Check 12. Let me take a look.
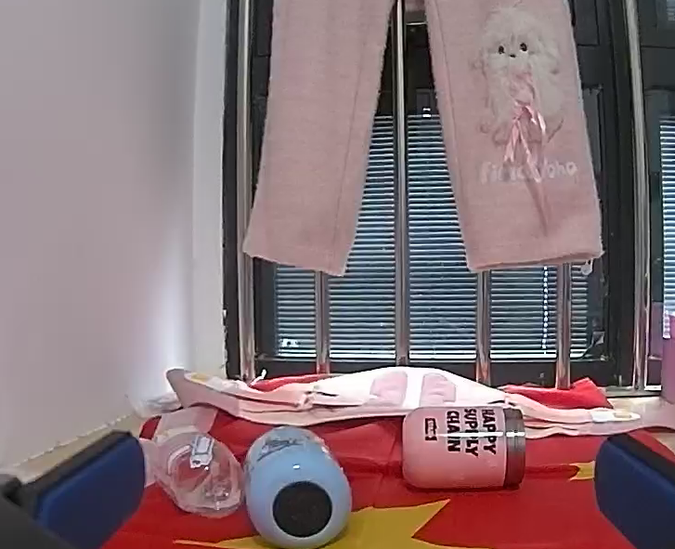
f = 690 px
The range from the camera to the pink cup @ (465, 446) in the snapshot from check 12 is 633 mm.
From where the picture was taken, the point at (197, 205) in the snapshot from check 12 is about 1289 mm away.
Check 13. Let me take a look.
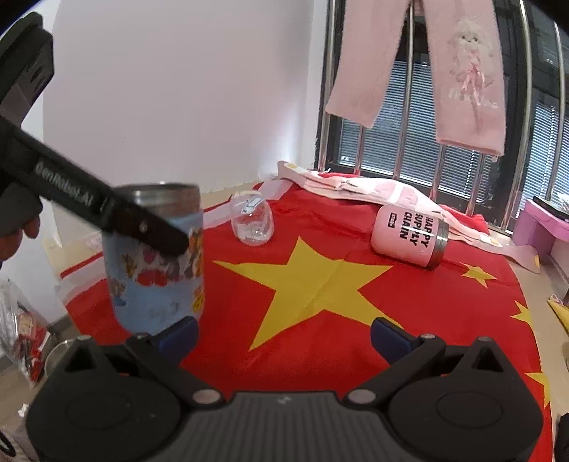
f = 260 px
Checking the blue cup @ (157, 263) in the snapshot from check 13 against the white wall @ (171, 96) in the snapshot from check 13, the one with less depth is the blue cup.
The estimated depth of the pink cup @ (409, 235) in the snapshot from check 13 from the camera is 361 mm.
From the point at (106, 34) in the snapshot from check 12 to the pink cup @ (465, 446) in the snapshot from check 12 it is 755 mm.
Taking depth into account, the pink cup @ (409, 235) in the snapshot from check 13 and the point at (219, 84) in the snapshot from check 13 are 569 mm apart.
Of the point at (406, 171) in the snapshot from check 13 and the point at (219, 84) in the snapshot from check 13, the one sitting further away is the point at (406, 171) in the snapshot from check 13.
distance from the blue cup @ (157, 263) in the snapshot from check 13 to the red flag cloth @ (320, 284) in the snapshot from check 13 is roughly 214 mm
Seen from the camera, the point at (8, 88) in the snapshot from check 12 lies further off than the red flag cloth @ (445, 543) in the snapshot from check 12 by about 193 mm.
